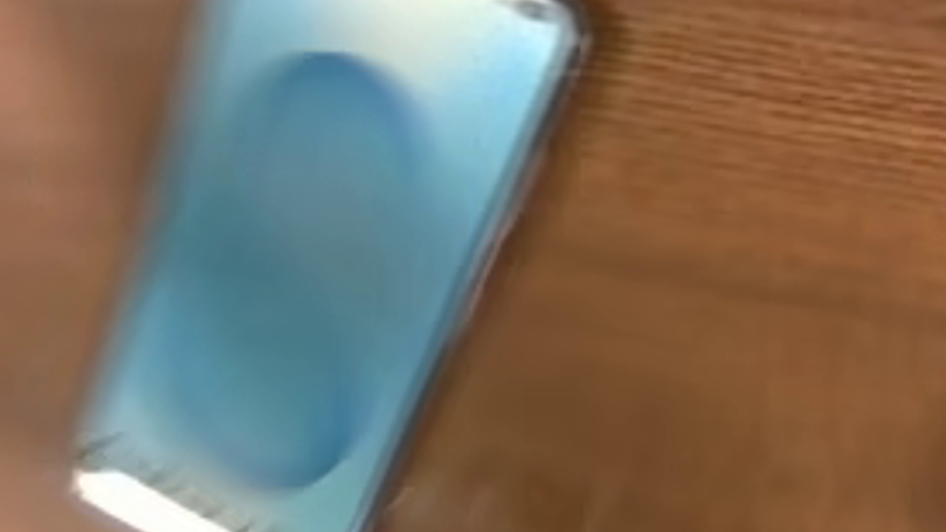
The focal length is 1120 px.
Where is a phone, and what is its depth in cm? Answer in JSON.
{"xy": [388, 46], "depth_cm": 20.3}
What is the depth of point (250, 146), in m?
0.22
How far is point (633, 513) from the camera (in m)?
0.22
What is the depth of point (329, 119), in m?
0.21
